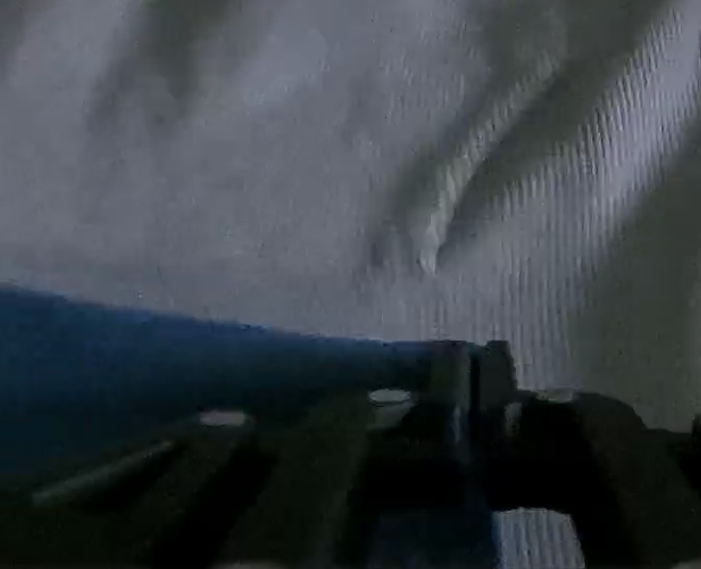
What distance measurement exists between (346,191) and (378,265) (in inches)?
1.16

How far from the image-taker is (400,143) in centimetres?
24.2

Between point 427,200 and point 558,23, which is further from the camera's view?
point 558,23

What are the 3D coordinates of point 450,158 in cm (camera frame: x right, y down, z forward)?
(3.1, -3.9, 23.5)

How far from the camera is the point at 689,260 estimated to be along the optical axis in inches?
7.79

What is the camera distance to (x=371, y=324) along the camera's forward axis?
20.2 centimetres

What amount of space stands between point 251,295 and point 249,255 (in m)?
0.01

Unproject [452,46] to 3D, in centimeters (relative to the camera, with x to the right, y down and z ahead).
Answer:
(3.6, -8.7, 27.1)

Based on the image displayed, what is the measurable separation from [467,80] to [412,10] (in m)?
0.04

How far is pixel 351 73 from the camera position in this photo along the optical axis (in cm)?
26.3

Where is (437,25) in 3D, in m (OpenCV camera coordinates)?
(0.032, -0.098, 0.278)

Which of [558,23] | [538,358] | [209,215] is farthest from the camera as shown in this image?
[558,23]

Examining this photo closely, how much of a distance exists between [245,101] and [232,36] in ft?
0.11

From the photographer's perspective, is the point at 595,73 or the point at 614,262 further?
the point at 595,73

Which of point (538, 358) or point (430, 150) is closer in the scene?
point (538, 358)

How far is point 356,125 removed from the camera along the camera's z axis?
0.815 feet

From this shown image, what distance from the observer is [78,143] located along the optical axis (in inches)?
9.82

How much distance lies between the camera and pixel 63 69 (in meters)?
0.27

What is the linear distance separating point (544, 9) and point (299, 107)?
0.349 ft

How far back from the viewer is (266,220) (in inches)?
8.87

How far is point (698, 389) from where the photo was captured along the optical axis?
17.6 cm

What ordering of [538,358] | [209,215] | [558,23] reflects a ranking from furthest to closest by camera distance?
[558,23], [209,215], [538,358]

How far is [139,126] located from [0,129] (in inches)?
2.19
